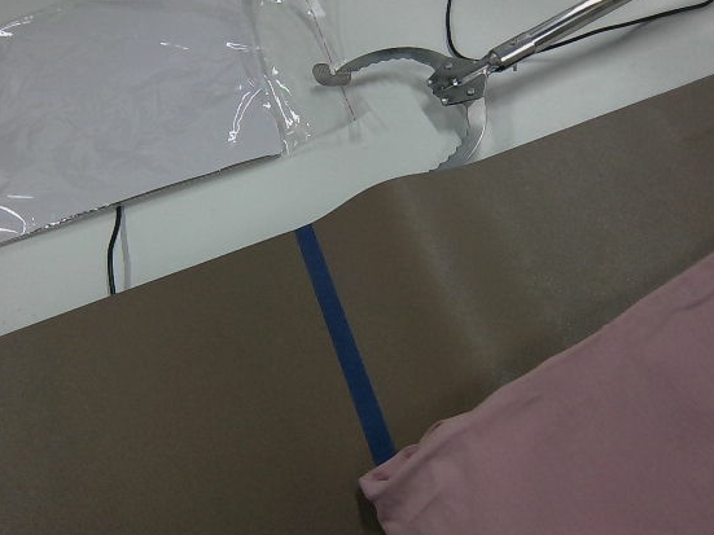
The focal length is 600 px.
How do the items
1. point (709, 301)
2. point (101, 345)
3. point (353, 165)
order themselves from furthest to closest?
point (353, 165)
point (101, 345)
point (709, 301)

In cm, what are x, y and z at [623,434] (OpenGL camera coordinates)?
(10.8, -6.8, -24.3)

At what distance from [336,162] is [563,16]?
21.5 cm

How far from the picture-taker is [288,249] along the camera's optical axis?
317 mm

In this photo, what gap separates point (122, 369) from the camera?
0.296m

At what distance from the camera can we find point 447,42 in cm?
53.8

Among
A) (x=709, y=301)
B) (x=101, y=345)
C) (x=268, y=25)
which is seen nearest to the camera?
(x=709, y=301)

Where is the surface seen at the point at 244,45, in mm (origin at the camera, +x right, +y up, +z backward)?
(-107, 210, -570)

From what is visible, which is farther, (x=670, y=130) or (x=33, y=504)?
(x=670, y=130)

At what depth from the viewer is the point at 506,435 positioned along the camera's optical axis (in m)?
0.249

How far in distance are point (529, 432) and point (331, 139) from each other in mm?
316

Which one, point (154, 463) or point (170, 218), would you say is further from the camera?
point (170, 218)

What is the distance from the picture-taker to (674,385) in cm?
25.0

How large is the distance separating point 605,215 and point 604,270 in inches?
1.24

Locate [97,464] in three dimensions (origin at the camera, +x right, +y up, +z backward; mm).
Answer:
(-117, -89, -273)

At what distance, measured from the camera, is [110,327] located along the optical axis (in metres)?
0.310

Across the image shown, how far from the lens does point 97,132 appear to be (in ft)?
1.763

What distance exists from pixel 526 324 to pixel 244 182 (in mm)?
287

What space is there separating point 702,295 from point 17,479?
321 mm

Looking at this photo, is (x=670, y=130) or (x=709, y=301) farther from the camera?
(x=670, y=130)

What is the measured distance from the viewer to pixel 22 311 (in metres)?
0.453

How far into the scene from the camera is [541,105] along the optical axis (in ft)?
1.582

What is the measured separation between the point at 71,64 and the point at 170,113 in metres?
0.143
